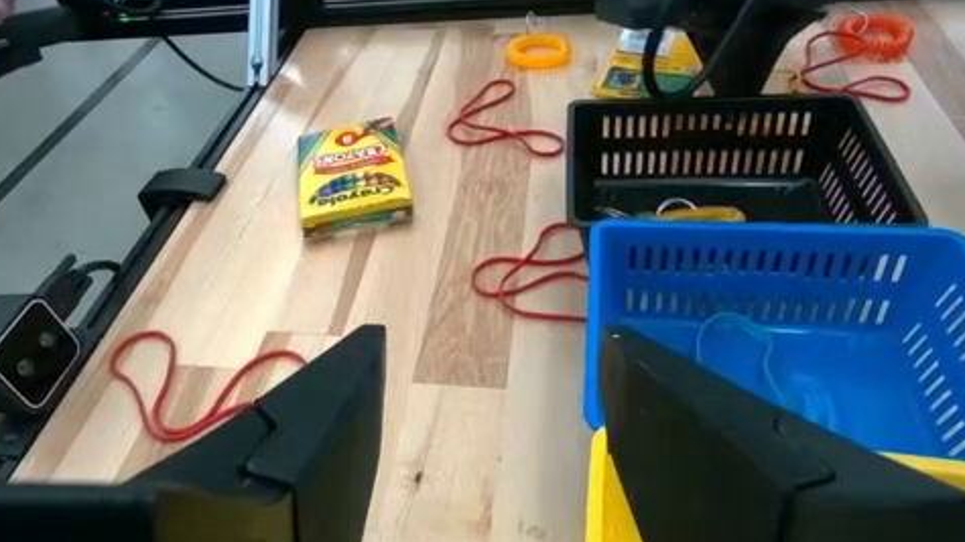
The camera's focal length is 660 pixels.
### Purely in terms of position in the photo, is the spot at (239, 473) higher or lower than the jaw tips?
lower

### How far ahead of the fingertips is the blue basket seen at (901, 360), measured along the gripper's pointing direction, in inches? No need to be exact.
6 inches

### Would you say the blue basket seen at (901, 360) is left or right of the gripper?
right

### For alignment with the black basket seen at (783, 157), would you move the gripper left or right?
right

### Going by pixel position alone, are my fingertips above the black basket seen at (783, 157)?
no

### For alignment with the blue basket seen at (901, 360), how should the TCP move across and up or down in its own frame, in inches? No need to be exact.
right 8 inches / down 4 inches

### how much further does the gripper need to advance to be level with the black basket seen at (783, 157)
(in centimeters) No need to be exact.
28 centimeters

